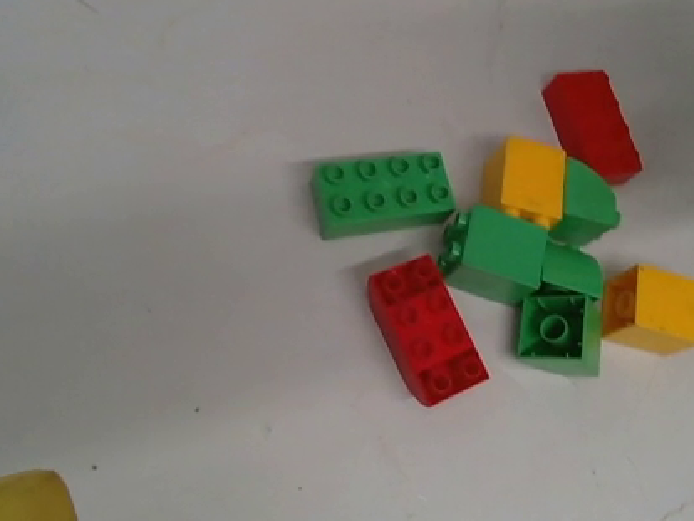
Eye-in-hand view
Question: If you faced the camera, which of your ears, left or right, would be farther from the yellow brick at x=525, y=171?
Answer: right

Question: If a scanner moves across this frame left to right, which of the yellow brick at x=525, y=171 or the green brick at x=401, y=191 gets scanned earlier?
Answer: the green brick

